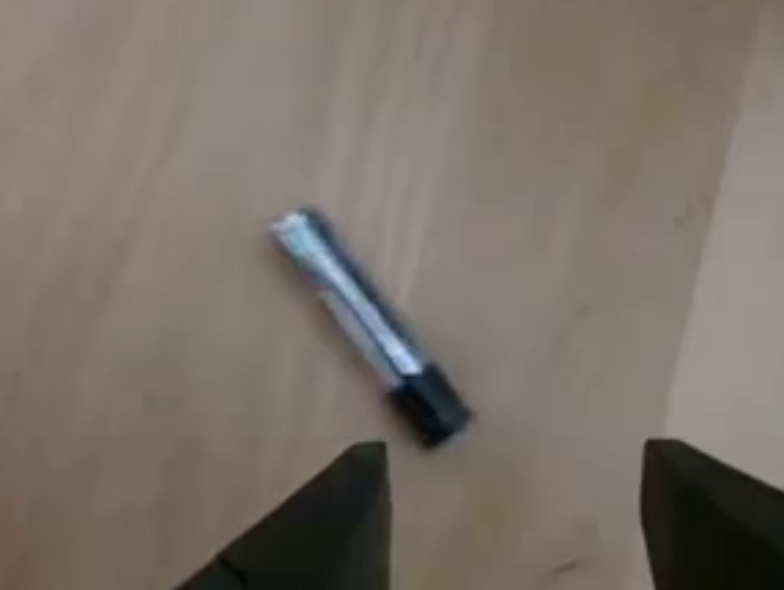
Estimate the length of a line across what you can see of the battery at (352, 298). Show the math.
Physical span ≈ 4.4 cm
Edges: (292, 213), (451, 436)
Span in the image = √((451 - 292)² + (436 - 213)²) = 274 px
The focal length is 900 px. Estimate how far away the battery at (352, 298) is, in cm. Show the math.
Depth = focal length × physical span / span in the image = 900 × 4.4 / 274 = 14.5 cm
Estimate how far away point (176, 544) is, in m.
0.138
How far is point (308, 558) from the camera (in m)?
0.074
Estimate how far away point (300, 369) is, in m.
0.144
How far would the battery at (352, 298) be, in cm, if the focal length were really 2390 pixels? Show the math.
Depth = focal length × physical span / span in the image = 2390 × 4.4 / 274 = 38.4 cm
